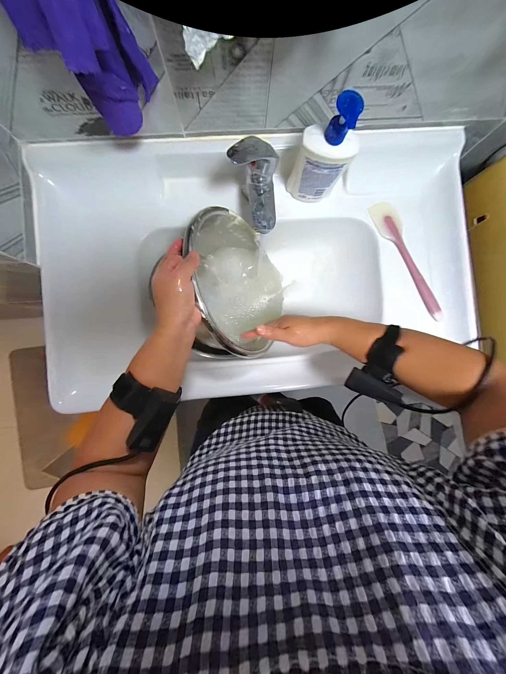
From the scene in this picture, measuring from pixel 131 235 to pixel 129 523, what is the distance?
0.477m

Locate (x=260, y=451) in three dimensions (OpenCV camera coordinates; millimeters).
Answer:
(8, 118, 253)

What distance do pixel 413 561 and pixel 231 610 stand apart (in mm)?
115

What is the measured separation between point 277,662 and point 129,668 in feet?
0.242

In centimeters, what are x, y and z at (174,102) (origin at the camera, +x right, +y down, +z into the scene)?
(-12.1, -36.2, 37.6)

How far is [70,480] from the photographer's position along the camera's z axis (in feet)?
0.879

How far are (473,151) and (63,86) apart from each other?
77.2 centimetres

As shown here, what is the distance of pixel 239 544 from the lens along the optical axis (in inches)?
6.77

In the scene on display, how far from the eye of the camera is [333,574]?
162mm

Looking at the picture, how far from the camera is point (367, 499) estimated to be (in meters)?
0.191

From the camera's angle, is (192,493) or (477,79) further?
(477,79)

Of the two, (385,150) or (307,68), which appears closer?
(307,68)

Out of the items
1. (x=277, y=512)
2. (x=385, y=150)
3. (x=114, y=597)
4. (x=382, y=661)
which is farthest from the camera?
(x=385, y=150)

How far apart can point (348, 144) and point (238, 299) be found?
318mm

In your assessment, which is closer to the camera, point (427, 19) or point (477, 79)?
point (427, 19)

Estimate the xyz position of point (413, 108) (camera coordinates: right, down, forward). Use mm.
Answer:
(278, -395, 422)

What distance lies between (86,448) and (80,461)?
0.58 inches

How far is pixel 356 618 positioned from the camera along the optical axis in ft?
0.461

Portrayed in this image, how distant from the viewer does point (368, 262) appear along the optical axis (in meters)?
0.537

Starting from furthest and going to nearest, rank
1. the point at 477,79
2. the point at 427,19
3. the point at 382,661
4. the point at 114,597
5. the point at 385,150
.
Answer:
the point at 385,150, the point at 477,79, the point at 427,19, the point at 114,597, the point at 382,661

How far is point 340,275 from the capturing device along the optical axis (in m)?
0.580

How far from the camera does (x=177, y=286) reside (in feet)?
1.010

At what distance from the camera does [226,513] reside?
0.186 m
